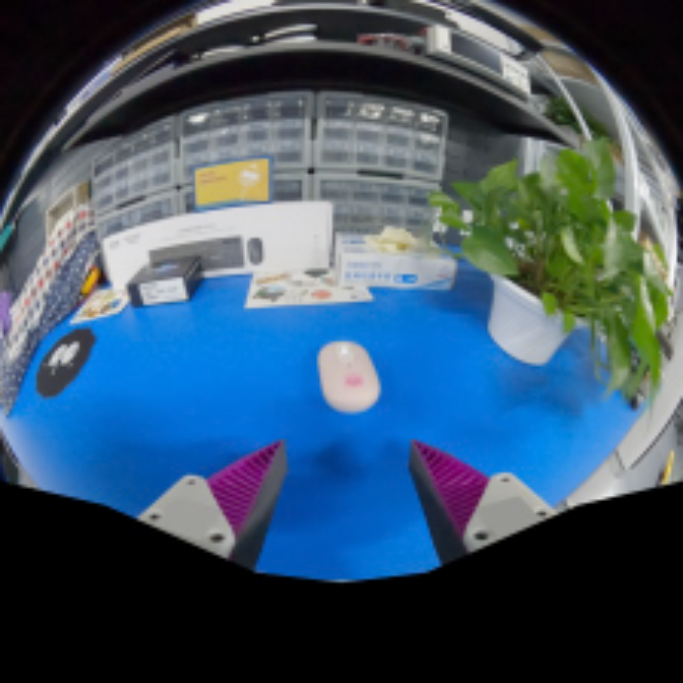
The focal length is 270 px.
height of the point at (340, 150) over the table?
Around 10in
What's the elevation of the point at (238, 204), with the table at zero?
Around 6in
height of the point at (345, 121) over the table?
Around 13in
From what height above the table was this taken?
Around 9in
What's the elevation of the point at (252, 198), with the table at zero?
Around 6in
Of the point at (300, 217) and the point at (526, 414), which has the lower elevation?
The point at (526, 414)
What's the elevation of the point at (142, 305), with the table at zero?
Around 0in
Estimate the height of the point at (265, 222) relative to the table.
Around 4in
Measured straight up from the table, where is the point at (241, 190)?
Around 7in
